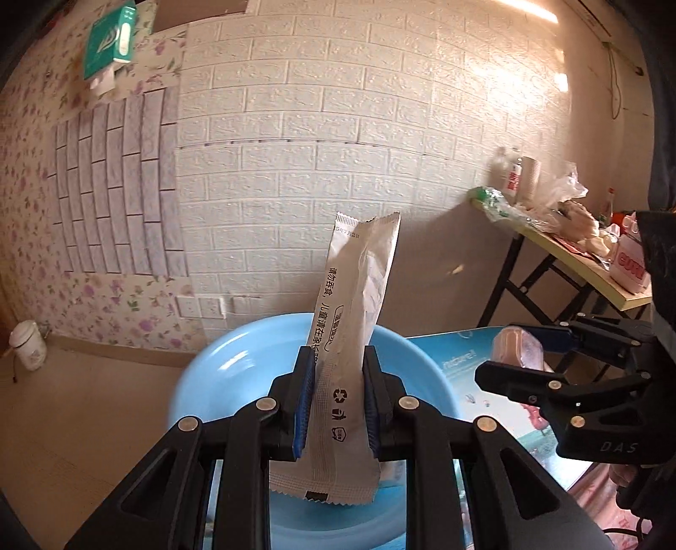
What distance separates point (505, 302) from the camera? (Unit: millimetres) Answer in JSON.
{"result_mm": 1007}
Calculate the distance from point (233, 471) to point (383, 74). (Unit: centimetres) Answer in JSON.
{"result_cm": 77.1}
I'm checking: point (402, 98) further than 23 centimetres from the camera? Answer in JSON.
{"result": true}
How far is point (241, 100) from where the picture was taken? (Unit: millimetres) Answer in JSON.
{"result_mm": 501}
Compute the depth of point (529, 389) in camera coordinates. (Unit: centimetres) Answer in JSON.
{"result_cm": 9.7}
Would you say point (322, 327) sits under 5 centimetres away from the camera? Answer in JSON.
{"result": false}
